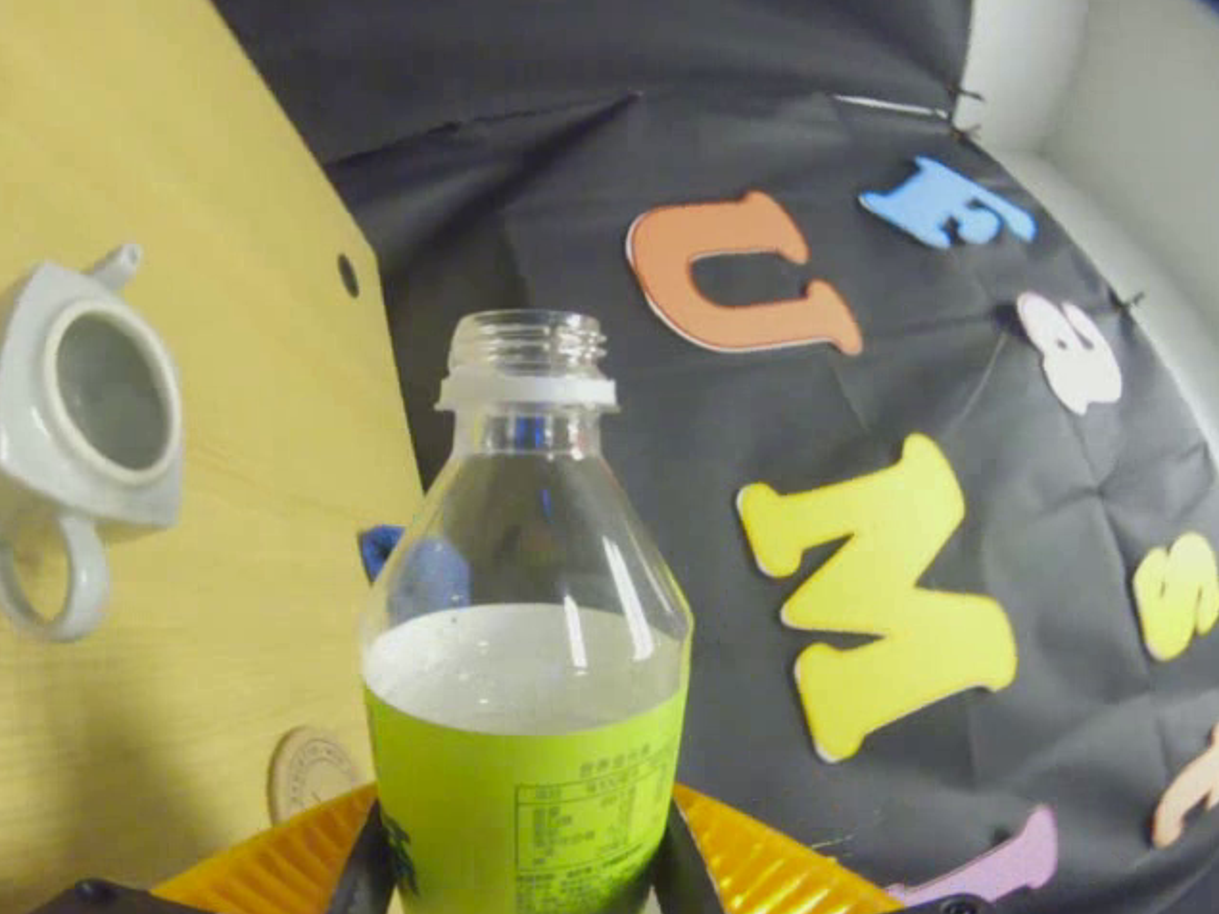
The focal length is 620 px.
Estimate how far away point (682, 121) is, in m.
0.906
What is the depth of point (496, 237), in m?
0.814
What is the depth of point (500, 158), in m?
0.863
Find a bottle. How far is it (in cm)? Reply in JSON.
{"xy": [523, 636], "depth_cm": 9.8}
